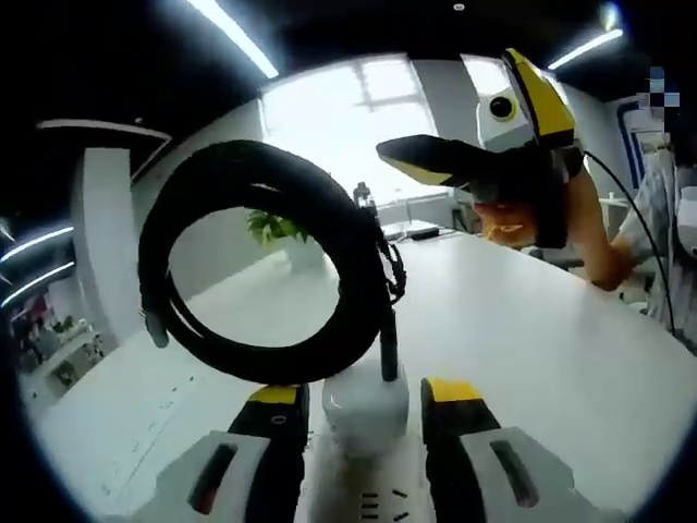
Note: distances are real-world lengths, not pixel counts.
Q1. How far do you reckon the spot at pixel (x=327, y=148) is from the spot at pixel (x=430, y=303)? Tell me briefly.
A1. Roughly 2.13 m.

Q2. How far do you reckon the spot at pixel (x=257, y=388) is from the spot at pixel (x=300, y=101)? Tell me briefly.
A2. Roughly 2.55 m.

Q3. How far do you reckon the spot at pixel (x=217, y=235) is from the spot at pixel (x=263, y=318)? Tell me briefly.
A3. Roughly 2.37 m.

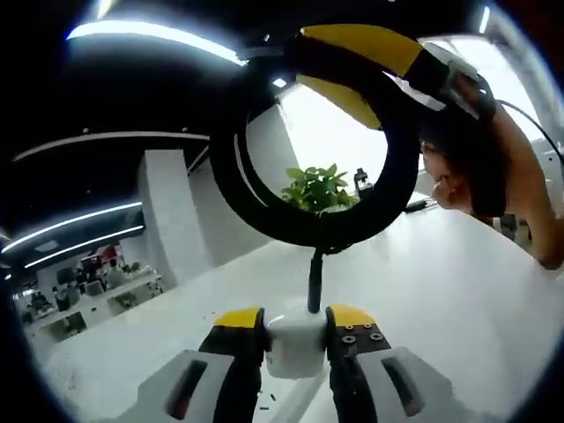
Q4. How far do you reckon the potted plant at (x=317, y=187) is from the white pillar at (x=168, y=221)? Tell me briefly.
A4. Roughly 2.49 m.

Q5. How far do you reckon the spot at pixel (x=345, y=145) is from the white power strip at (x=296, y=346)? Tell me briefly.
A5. Roughly 2.29 m.

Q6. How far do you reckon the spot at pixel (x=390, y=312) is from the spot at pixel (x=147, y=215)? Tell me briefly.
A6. Roughly 3.23 m.

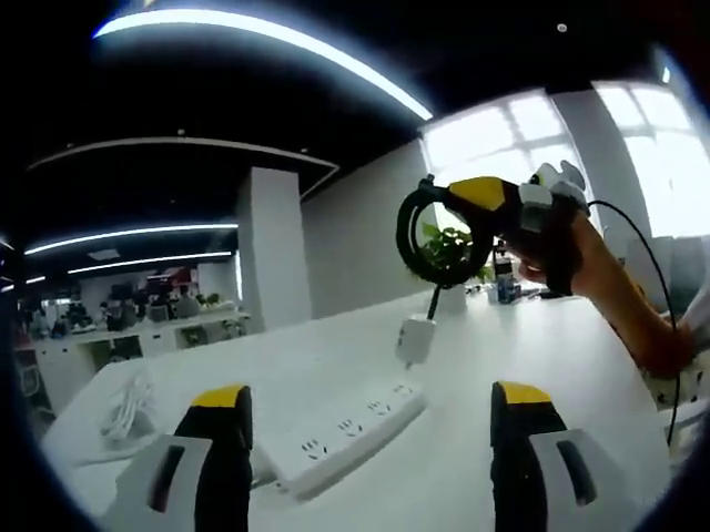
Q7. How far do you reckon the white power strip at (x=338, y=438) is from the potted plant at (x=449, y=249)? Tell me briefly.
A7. Roughly 0.87 m.

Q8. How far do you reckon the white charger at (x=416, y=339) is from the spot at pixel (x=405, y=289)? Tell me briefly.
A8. Roughly 2.58 m.

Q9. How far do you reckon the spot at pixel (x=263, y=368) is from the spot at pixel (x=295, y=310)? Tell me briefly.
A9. Roughly 2.66 m.

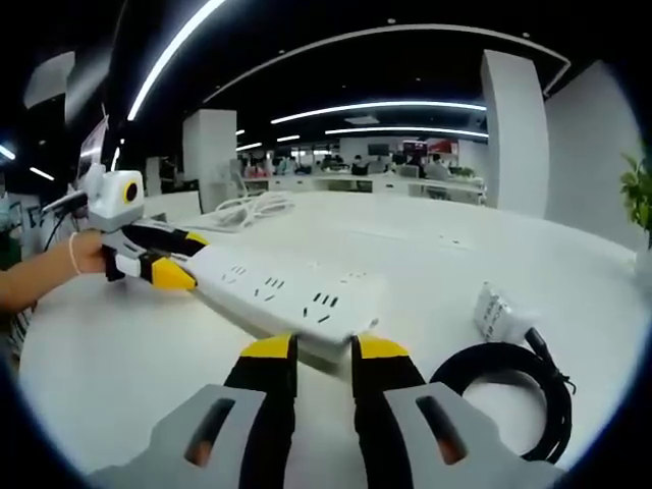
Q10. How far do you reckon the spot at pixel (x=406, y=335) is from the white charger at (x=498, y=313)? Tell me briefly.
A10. Roughly 0.07 m.

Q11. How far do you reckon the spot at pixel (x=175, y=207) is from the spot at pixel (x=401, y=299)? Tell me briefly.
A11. Roughly 2.18 m.

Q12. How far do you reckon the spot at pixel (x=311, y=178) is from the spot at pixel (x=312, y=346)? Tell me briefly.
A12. Roughly 2.78 m.

